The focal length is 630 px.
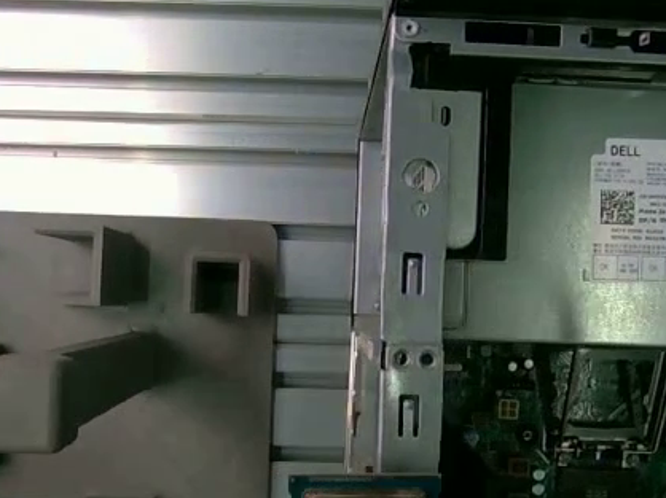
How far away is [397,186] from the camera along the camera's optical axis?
171 mm

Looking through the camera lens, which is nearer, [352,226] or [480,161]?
[480,161]

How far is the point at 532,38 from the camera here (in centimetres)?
17.8

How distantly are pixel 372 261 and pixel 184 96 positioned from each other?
13.6 centimetres

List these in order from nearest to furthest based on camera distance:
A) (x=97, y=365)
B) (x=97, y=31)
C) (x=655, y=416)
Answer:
(x=97, y=365)
(x=655, y=416)
(x=97, y=31)

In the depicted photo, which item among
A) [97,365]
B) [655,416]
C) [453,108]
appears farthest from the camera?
[655,416]

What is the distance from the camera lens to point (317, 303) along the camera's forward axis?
1.115ft

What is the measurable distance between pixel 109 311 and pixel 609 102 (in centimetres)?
25.8

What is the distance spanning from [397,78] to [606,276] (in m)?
0.08

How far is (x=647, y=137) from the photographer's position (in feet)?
0.61

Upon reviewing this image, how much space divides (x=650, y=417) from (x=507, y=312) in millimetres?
191

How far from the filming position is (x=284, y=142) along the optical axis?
13.58 inches

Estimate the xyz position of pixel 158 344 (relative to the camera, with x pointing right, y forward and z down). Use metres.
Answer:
(-0.092, 0.331, 0.051)

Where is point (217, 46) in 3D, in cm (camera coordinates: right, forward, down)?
(-6.3, 34.8, -11.0)

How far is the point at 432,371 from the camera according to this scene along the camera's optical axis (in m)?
0.17

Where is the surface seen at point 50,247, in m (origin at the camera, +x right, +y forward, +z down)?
(-0.150, 0.333, -0.001)

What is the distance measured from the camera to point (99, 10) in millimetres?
349

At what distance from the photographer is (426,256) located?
0.17 m

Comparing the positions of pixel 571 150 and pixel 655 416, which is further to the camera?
pixel 655 416

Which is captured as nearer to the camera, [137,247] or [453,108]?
[453,108]

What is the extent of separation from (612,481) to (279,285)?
201mm

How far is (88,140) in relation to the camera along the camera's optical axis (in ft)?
1.13

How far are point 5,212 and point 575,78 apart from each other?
0.29 meters
